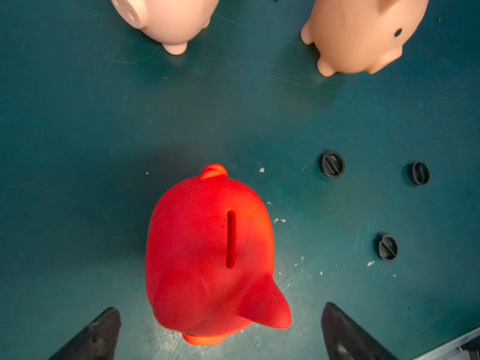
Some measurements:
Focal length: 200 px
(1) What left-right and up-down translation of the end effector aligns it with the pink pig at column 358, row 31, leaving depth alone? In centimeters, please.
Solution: 14.8 centimeters to the right and 12.8 centimeters up
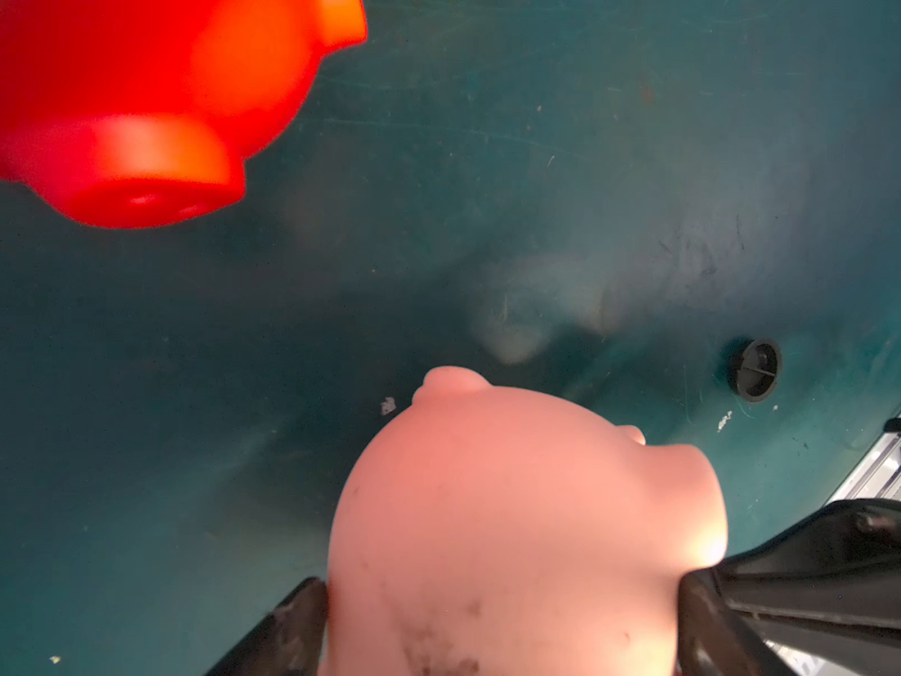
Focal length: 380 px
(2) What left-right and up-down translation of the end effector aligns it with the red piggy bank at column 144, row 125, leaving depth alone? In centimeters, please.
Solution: 5.5 centimeters to the left and 9.1 centimeters up
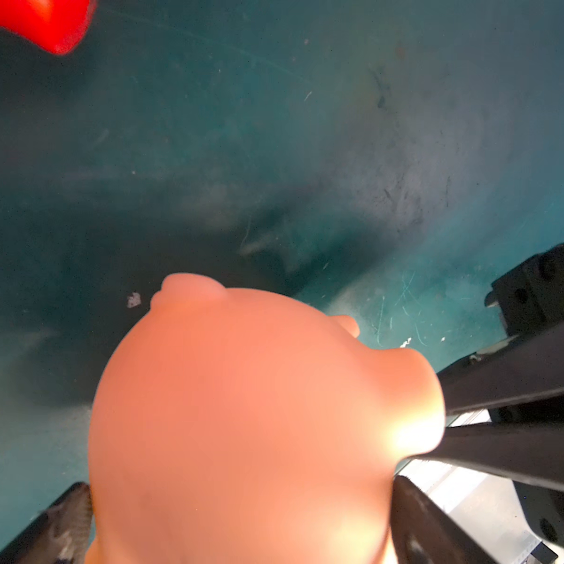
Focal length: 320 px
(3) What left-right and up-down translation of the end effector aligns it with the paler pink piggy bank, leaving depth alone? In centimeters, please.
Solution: 0.4 centimeters to the right and 2.8 centimeters up
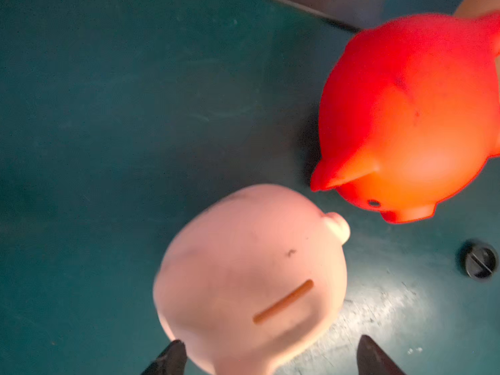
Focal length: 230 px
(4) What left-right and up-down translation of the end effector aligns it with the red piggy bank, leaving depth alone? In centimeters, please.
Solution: 7.6 centimeters to the right and 7.1 centimeters up
